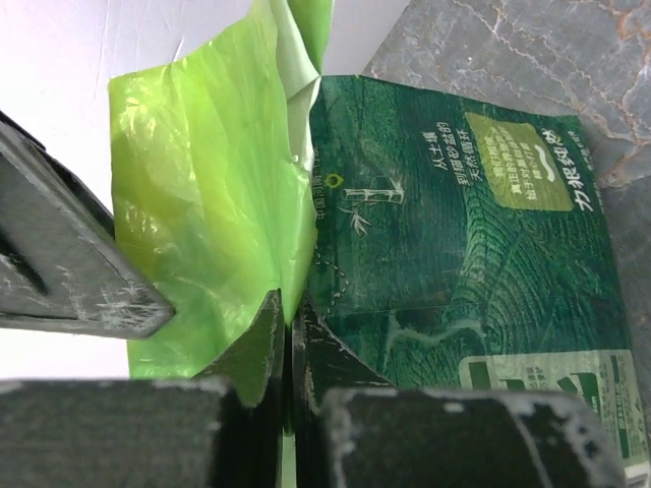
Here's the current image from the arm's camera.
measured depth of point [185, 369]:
0.152 metres
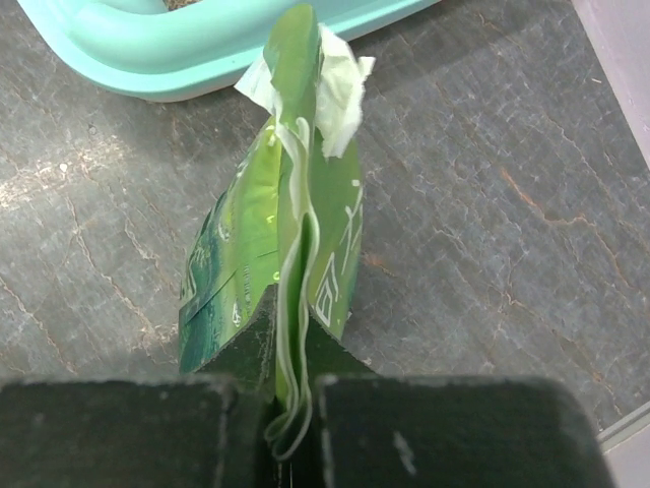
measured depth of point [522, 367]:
0.457 metres
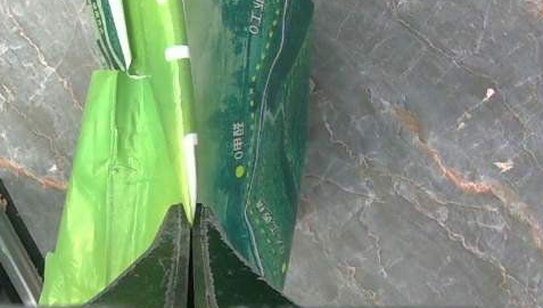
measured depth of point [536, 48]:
0.317 metres
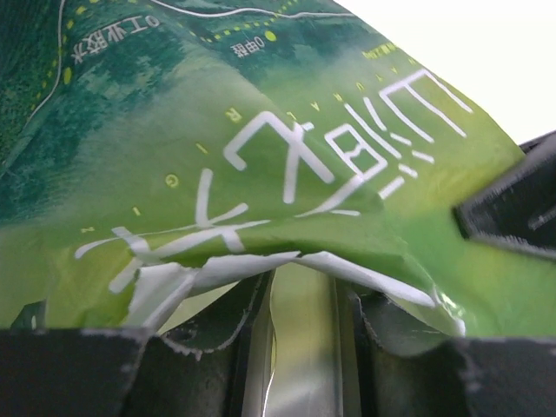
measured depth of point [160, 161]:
0.101 metres
